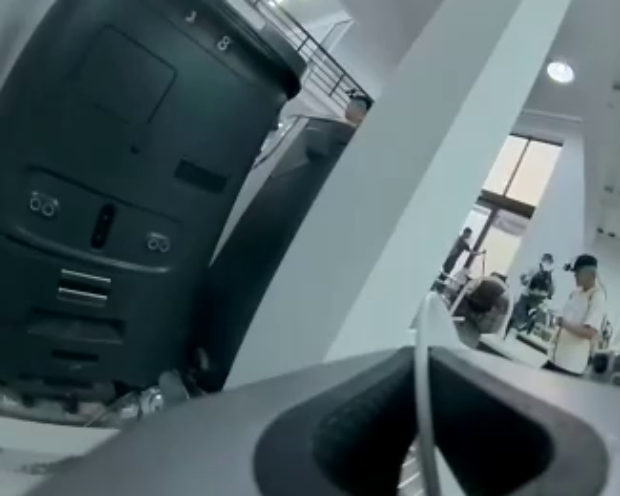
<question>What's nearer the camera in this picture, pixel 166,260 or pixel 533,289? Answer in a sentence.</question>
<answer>Comparing how far pixel 166,260 and pixel 533,289 are from the camera, the nearer is pixel 166,260.</answer>
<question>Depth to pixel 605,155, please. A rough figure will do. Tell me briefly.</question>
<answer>The distance between the lens and pixel 605,155 is 1.5 m.</answer>
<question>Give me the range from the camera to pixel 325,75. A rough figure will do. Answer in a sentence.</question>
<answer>Relative to the camera, pixel 325,75 sits at a depth of 5.2 m.</answer>
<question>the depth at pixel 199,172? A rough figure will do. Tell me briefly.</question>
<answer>Along the camera's viewing axis, pixel 199,172 is 0.6 m out.</answer>
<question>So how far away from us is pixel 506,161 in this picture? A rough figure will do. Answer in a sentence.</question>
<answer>The distance between the camera and pixel 506,161 comes out to 4.9 m.</answer>
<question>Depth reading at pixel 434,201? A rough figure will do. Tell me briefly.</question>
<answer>Judging by eye, pixel 434,201 is 0.5 m from the camera.</answer>
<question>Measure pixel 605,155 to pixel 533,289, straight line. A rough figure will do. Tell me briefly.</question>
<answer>Pixel 605,155 and pixel 533,289 are 2.6 m apart.</answer>
